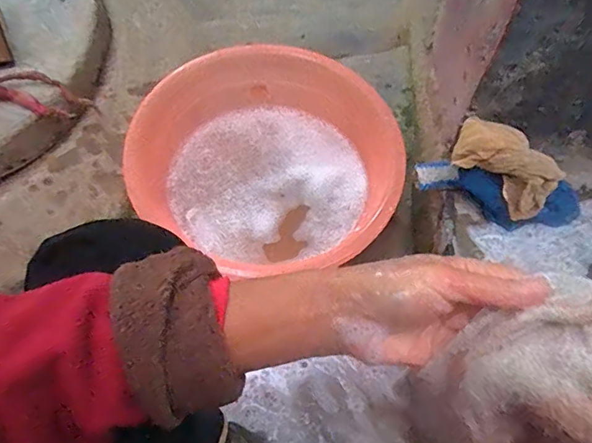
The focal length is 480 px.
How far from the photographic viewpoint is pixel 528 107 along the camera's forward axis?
68.2 centimetres

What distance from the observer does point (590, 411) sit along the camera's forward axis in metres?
0.238

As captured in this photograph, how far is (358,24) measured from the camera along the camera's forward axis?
3.837 feet

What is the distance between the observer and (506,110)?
0.686m

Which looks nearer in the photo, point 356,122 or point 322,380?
point 322,380

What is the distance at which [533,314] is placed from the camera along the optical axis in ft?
0.861

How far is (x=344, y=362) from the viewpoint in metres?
0.749

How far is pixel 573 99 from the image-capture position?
672 mm

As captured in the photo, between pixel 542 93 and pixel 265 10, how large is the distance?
805 millimetres

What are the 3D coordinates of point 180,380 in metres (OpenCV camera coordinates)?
(-0.071, 0.100, 0.297)

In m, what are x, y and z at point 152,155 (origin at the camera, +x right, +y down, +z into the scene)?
(-0.246, -0.112, 0.835)

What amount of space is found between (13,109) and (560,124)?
0.864 metres

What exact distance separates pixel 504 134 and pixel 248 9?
80.1cm

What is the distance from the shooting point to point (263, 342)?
301 mm

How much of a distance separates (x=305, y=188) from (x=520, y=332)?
0.618 metres

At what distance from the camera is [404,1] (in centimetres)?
116.4

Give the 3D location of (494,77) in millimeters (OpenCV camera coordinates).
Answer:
(270, -195, 648)

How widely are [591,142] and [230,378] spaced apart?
701 mm

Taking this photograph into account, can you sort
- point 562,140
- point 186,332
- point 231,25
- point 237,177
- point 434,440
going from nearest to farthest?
1. point 186,332
2. point 434,440
3. point 562,140
4. point 237,177
5. point 231,25

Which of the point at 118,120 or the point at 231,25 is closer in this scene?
the point at 118,120

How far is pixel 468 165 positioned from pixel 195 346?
0.534 metres

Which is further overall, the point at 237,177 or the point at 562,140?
the point at 237,177

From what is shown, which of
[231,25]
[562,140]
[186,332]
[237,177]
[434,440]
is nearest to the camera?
[186,332]
